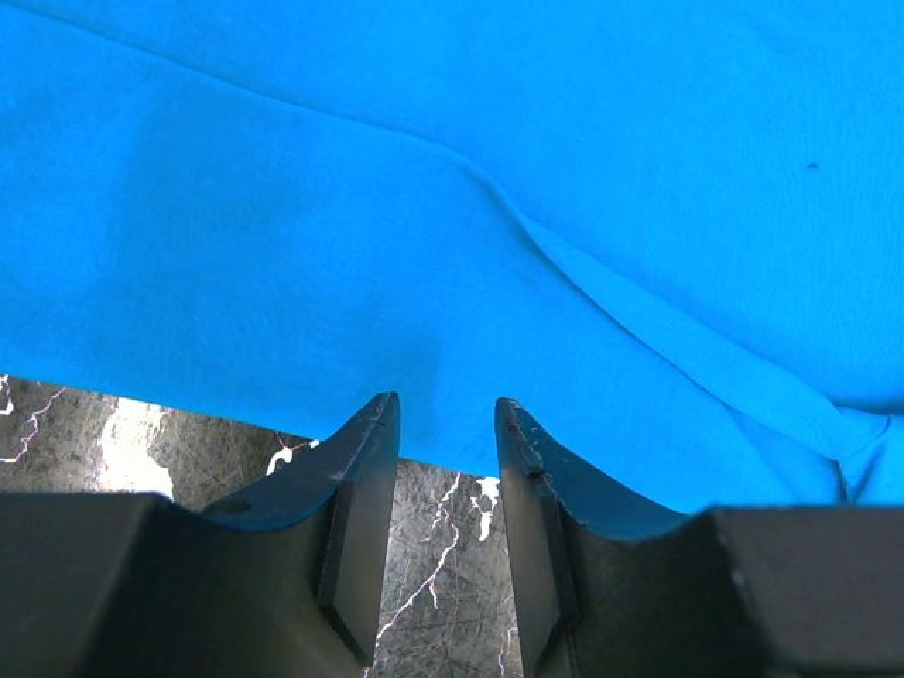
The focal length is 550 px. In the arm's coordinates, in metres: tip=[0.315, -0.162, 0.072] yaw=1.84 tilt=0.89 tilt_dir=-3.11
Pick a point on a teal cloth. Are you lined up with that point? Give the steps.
Teal cloth: at (454, 212)
Where the gripper would land if lowered vertically: (405, 393)
Error right in the picture ~ 0.017 m
Error up in the picture ~ 0.068 m
Picture right, in the arm's axes = (cos(yaw), sin(yaw)) = (cos(1.84), sin(1.84)) = (-0.266, 0.964)
Picture up, in the arm's axes = (-sin(yaw), cos(yaw)) = (-0.964, -0.266)
Move = error right * picture right + error up * picture up = 0.017 * (-0.266, 0.964) + 0.068 * (-0.964, -0.266) = (-0.070, -0.002) m
Target = tip + move = (0.315, -0.162) + (-0.070, -0.002) = (0.245, -0.164) m
Distance to move = sqrt((-0.070)**2 + (-0.002)**2) = 0.070 m
Lined up (within 0.02 m)? 0.070 >= 0.02, so no
